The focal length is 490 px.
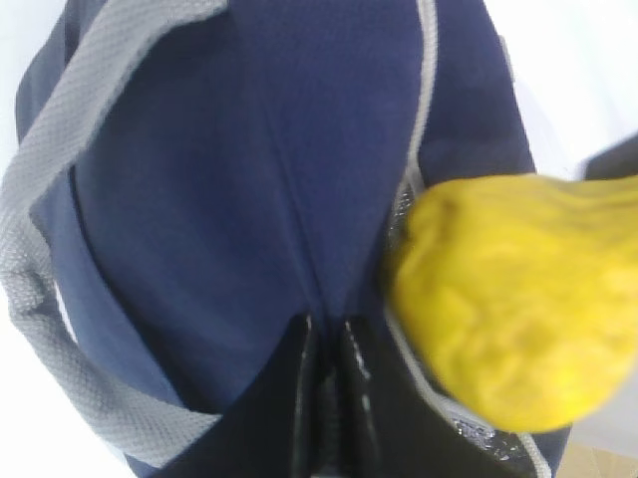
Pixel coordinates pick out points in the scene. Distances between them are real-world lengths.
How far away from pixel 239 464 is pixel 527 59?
1.729 feet

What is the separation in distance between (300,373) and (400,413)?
20 mm

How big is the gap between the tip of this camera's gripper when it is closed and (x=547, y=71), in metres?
0.492

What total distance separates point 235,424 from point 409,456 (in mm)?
26

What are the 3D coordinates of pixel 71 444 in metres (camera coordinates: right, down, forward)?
(-0.136, 0.122, 0.272)

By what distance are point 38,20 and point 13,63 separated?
0.103 feet

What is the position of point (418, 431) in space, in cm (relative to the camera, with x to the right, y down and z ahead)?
(1.4, 3.0, 7.1)

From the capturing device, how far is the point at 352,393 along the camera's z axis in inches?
3.43

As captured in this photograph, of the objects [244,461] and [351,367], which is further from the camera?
[351,367]

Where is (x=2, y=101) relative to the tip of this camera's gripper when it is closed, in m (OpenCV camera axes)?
(-0.181, -0.101, 0.158)

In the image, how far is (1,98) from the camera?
0.279 metres

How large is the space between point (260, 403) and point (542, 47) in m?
0.536

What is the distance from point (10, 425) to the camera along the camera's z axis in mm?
260

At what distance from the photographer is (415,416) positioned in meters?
0.075

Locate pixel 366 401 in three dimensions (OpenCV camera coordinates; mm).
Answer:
(8, 29, 80)

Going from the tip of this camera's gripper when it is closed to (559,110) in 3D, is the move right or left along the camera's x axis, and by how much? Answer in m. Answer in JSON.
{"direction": "right", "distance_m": 0.248}

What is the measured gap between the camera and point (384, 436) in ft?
0.229

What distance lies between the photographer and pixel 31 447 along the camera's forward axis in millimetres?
263

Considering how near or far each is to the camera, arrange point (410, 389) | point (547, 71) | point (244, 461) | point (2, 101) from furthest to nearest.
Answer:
point (547, 71) > point (2, 101) > point (410, 389) > point (244, 461)

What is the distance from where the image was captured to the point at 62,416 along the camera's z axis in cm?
27.2

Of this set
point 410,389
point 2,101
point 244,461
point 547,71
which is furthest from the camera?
point 547,71

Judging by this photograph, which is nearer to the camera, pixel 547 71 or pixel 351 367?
pixel 351 367

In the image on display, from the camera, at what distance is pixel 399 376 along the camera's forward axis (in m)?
0.088

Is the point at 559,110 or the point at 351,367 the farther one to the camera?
the point at 559,110

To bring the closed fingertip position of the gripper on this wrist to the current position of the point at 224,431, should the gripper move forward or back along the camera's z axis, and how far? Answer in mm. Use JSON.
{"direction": "back", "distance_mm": 49}

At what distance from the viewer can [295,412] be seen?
0.253 feet
